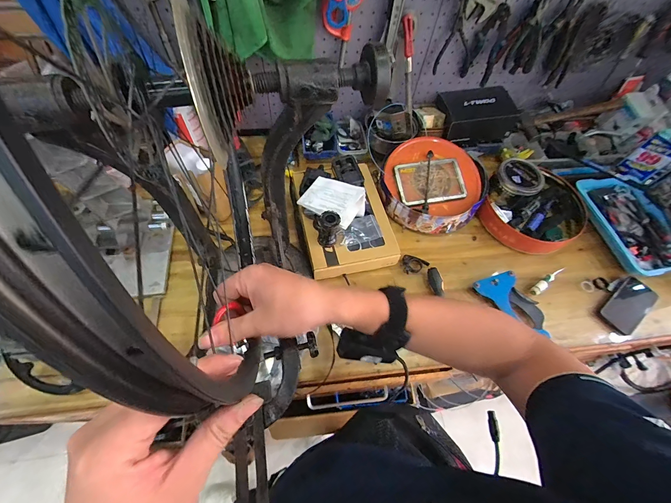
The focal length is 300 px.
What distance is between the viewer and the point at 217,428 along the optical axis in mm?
183

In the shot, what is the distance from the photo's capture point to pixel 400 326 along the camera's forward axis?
1.010 feet

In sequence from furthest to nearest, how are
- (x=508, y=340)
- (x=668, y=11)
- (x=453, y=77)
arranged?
(x=453, y=77)
(x=668, y=11)
(x=508, y=340)

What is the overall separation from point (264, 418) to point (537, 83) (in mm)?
1138

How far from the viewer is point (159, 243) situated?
77.4 centimetres

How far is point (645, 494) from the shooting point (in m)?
0.219

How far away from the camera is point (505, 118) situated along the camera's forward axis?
93.0 cm

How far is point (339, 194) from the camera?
747 millimetres

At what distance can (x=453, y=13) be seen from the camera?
2.401ft

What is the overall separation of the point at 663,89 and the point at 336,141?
815 millimetres

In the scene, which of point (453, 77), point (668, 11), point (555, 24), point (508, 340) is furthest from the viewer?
point (453, 77)

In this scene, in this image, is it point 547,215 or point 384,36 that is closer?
point 384,36

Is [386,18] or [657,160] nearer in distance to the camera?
[386,18]

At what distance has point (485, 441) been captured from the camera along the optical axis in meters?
1.327

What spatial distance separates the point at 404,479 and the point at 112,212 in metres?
0.713

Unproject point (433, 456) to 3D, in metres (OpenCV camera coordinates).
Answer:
(0.126, 0.266, 0.385)

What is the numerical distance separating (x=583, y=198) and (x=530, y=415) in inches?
36.26

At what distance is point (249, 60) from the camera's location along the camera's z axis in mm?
694

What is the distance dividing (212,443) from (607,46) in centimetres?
109.5

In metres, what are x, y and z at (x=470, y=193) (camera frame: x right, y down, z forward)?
(0.388, -0.169, 0.858)

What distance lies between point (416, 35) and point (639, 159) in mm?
847

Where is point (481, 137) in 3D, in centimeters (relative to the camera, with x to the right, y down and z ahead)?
(47.1, -36.9, 95.9)
